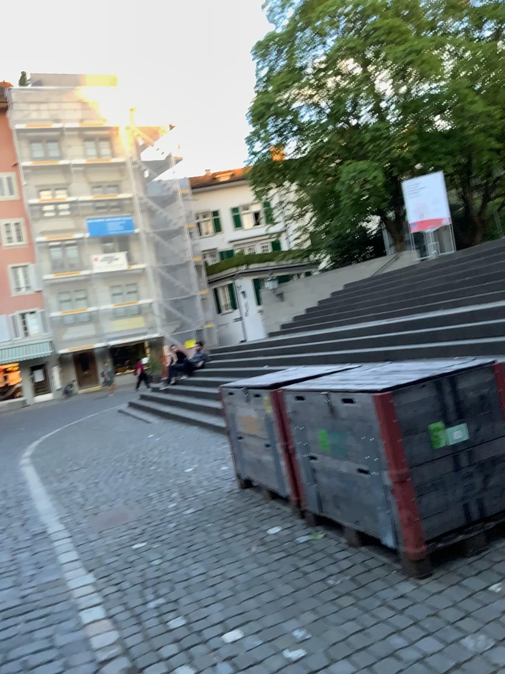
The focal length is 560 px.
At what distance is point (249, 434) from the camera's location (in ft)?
15.2

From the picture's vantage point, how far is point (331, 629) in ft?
8.03

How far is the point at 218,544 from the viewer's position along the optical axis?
372cm

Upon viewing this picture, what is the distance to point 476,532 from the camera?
9.69 ft

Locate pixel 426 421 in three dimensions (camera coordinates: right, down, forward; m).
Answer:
(0.89, 0.47, 2.86)

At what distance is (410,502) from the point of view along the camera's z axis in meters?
2.78

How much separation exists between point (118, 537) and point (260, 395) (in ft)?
5.03

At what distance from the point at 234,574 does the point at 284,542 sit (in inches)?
18.1

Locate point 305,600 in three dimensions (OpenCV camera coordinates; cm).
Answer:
(26, 133, 274)

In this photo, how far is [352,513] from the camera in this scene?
333cm

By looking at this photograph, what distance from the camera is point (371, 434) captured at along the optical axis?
297 cm

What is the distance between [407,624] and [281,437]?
1793 mm

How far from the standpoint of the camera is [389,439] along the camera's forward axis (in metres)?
2.83

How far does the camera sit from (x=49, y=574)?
3.75m

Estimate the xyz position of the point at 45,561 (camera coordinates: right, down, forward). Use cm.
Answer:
(-149, 166, 402)
